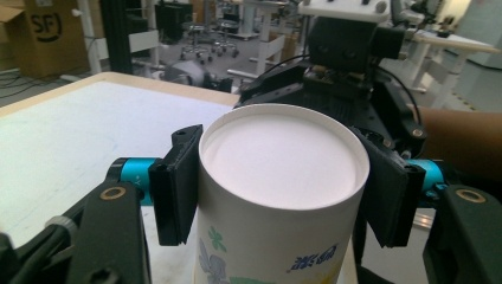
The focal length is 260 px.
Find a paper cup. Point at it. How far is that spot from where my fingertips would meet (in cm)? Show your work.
Where the fingertips would meet: pixel (273, 158), depth ≈ 11.4 cm
Paper cup: pixel (284, 168), depth ≈ 8.4 cm
Ahead = object depth - fingertip depth = 8.4 - 11.4 = -3.0 cm
Right of the fingertips ≈ 0.1 cm
Down from the fingertips ≈ 0.1 cm
Straight-line distance = sqrt(ahead^2 + right^2 + down^2) = sqrt((-3.0)^2 + 0.1^2 + 0.1^2) = 3.0 cm
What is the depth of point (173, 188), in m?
0.074
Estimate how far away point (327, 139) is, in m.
0.097
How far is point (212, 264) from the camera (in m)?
0.088
